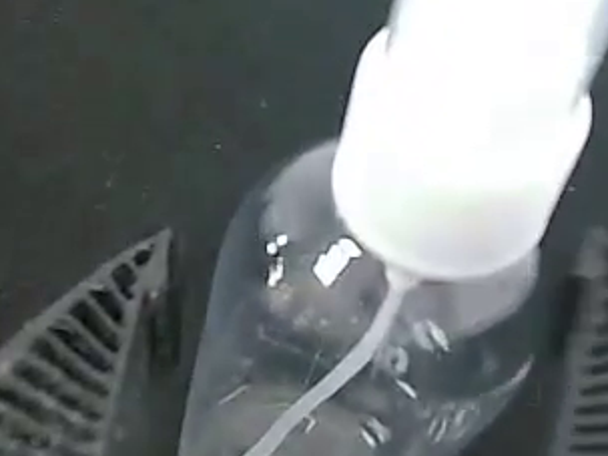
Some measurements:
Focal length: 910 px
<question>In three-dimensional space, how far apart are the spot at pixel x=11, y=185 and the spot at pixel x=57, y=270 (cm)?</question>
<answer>2.7 centimetres</answer>
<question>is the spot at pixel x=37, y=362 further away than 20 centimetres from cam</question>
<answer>no</answer>
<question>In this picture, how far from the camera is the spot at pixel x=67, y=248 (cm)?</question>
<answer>21.8 centimetres</answer>
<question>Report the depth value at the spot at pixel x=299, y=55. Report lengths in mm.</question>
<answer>262 millimetres</answer>
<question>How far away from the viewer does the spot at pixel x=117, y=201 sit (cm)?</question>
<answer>22.7 centimetres</answer>
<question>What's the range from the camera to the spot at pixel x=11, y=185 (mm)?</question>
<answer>224 millimetres</answer>
